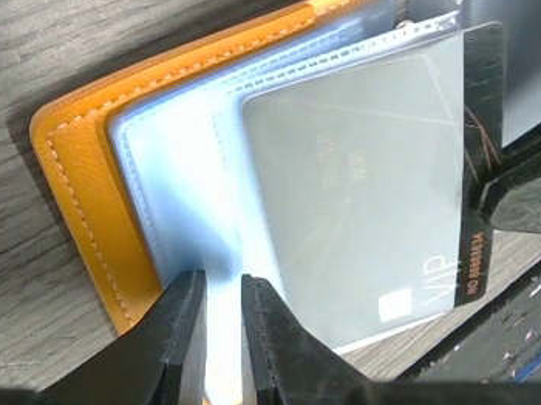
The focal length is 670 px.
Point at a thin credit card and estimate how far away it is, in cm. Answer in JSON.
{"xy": [373, 136], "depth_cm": 14.3}
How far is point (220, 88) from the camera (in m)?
0.128
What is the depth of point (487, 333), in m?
0.283
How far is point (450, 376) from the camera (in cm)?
27.7
